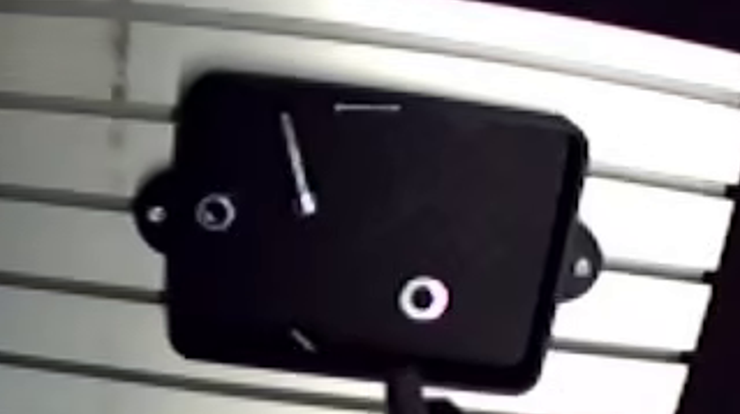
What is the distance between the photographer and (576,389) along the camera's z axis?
19.19 inches

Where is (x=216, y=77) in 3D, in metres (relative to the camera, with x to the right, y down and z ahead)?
(-0.075, -0.064, 0.427)

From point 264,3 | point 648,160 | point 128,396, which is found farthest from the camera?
point 128,396

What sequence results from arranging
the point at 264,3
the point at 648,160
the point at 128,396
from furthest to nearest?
the point at 128,396, the point at 648,160, the point at 264,3

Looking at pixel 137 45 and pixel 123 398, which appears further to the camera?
pixel 123 398

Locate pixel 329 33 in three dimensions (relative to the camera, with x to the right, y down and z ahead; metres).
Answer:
(-0.019, -0.086, 0.432)

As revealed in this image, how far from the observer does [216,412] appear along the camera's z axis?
48.5 centimetres

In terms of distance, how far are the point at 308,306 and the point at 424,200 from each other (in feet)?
0.270

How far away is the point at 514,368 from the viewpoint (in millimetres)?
474

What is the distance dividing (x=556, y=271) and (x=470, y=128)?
0.086 metres

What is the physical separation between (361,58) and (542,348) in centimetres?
17.7

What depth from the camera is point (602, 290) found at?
47.1 centimetres

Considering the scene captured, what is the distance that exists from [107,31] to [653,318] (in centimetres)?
32.9

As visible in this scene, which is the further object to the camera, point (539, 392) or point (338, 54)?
point (539, 392)

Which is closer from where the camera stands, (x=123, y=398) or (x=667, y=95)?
(x=667, y=95)

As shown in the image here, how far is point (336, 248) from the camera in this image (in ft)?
1.487

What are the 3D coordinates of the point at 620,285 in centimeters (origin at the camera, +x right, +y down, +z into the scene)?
(13.7, 4.1, 47.0)

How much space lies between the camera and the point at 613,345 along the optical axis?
1.586 ft

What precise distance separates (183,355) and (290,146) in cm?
12.4

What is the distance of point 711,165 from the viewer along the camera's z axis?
452mm

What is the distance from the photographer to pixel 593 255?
0.453 meters

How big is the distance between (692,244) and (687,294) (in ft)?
0.098

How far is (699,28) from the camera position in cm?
138.1
